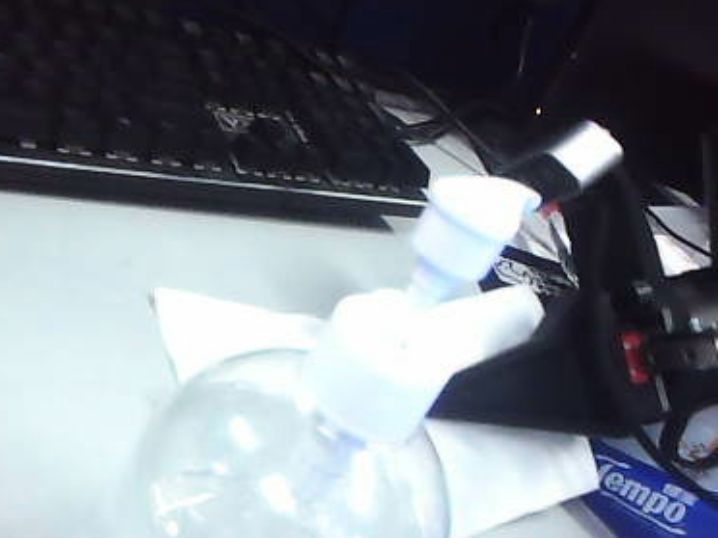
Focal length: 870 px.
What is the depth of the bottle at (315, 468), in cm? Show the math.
Real size: about 7.3 cm
Edges: (168, 403), (447, 527)
Size in pixels = sqrt((447 - 168)^2 + (527 - 403)^2) = 305 px
Distance = focal length * real size / size in pixels = 870 * 7.3 / 305 = 20.8 cm
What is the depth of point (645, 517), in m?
0.382
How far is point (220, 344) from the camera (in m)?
0.381
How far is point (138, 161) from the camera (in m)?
0.426
